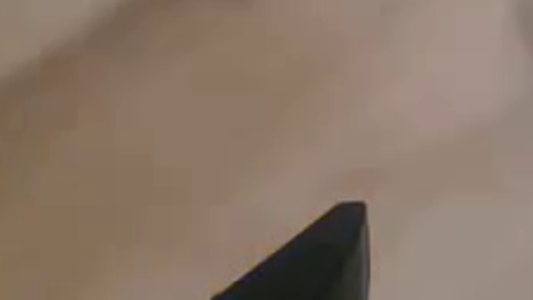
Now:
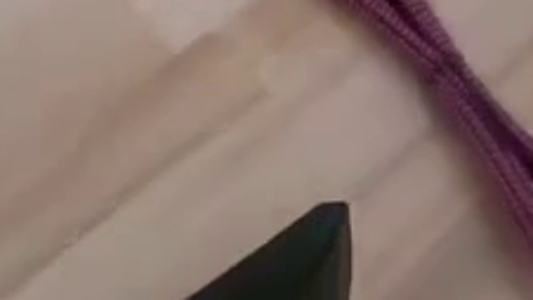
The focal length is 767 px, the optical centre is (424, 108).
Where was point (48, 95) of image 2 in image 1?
out of view
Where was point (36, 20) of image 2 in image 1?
out of view
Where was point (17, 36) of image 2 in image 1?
out of view
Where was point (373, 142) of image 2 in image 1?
out of view
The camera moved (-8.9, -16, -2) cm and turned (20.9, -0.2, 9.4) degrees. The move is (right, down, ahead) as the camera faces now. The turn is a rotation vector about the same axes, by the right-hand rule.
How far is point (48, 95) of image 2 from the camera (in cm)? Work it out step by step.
Match in image 1: out of view, so can't triangulate
Depth by eye ≈ 21.3 cm
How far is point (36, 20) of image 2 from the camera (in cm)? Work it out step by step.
Match in image 1: out of view, so can't triangulate
Depth by eye ≈ 21.9 cm
